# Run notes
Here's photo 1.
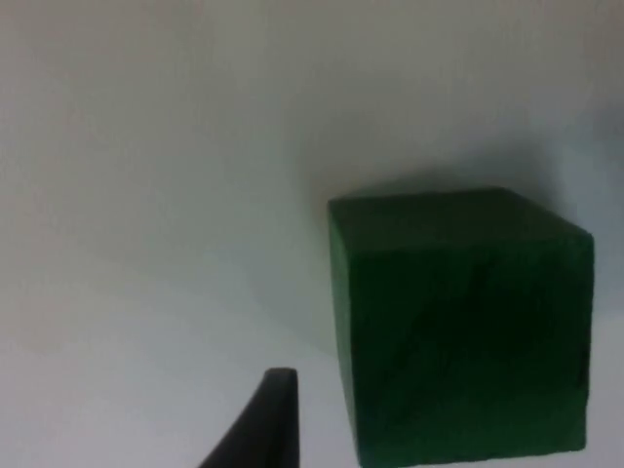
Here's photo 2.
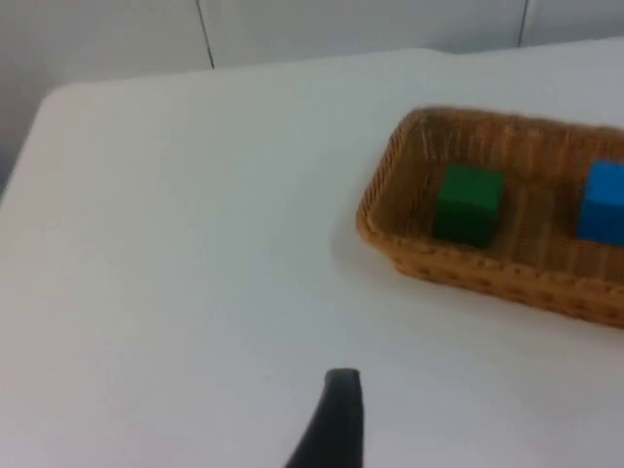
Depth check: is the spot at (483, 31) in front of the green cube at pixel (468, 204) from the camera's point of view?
no
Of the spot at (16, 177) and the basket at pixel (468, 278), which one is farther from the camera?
spot at (16, 177)
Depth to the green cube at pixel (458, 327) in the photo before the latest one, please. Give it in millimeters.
122
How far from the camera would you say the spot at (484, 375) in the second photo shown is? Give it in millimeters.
445
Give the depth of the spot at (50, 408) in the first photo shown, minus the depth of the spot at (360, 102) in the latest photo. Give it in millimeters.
-519
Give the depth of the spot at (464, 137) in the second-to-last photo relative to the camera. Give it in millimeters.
162
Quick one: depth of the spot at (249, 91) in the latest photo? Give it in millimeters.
726
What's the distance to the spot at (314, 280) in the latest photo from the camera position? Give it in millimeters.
518
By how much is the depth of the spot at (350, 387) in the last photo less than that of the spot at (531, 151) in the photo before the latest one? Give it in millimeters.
59
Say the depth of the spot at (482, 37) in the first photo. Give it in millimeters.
157
